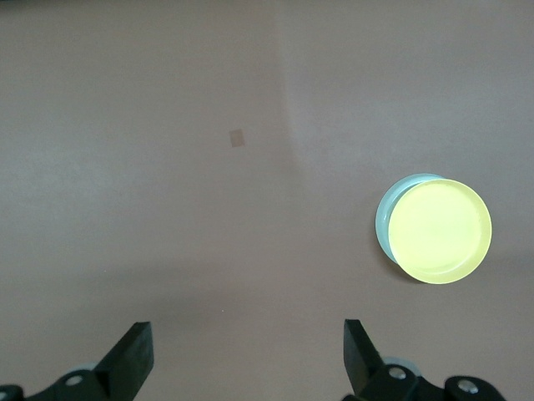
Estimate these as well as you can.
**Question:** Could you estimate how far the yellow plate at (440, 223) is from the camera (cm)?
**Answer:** 56.4 cm

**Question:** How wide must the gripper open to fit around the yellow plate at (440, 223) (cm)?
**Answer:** 17.4 cm

